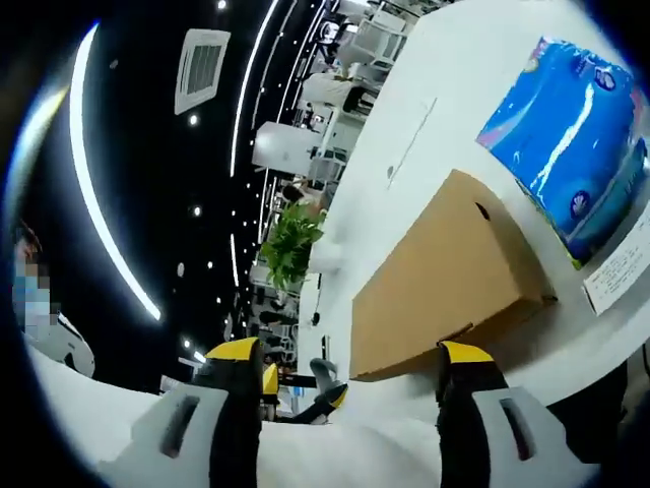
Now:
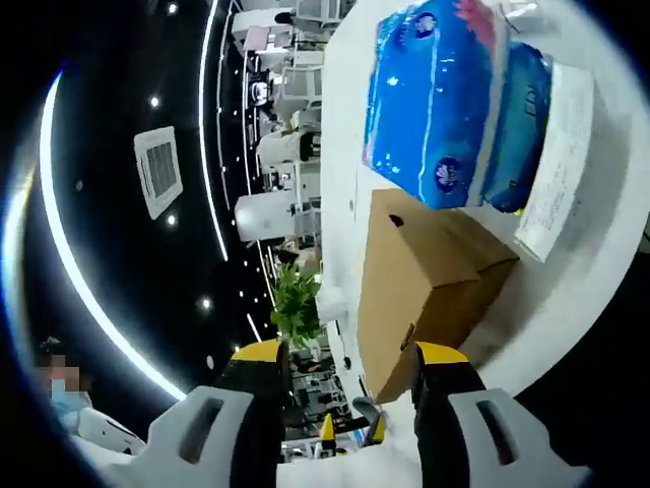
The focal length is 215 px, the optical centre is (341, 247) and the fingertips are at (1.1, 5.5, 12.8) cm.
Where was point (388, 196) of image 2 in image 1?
[473, 183]
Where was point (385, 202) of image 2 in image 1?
[472, 188]
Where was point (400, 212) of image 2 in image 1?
[486, 205]
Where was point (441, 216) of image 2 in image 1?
[512, 225]
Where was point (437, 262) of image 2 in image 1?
[521, 273]
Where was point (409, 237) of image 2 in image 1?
[499, 237]
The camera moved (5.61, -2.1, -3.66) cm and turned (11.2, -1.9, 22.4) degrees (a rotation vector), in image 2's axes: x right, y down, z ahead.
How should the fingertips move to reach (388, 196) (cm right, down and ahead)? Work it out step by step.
In image 1: (473, 183)
Lens distortion: too large to triangulate
Depth by eye ≈ 22.6 cm
Right of the camera ≈ 5.2 cm
Down from the camera ≈ -5.6 cm
From the fingertips = (right, down, depth) − fingertips = (5.2, -5.6, 22.6) − (1.1, 5.5, 12.8) = (4.1, -11.1, 9.8) cm
If I closed now, would that point be between the fingertips? no
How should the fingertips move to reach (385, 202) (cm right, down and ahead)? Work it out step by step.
In image 1: (472, 188)
Lens distortion: too large to triangulate
Depth by eye ≈ 21.4 cm
Right of the camera ≈ 4.5 cm
Down from the camera ≈ -4.6 cm
From the fingertips = (right, down, depth) − fingertips = (4.5, -4.6, 21.4) − (1.1, 5.5, 12.8) = (3.4, -10.1, 8.6) cm
If I closed now, would that point be between the fingertips? no
